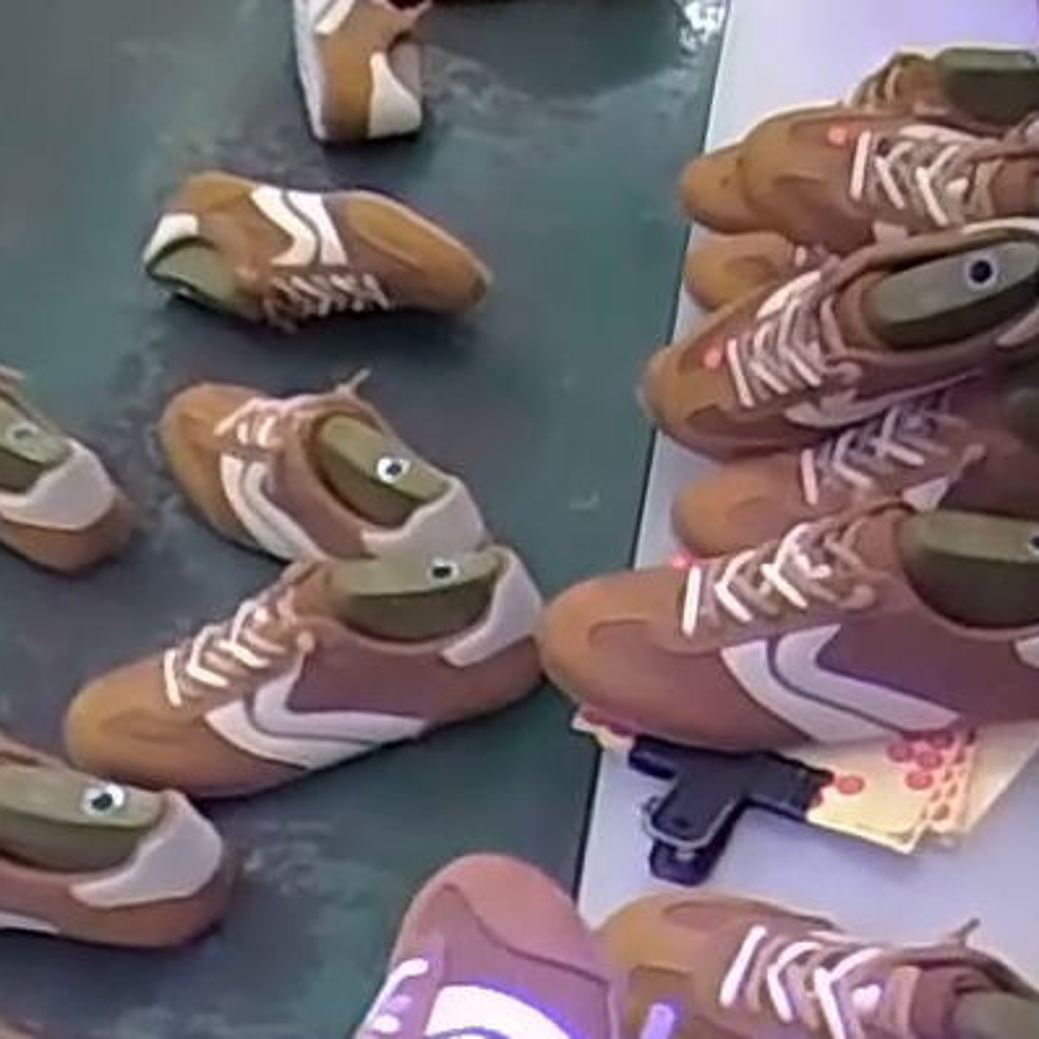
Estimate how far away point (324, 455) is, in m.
0.880
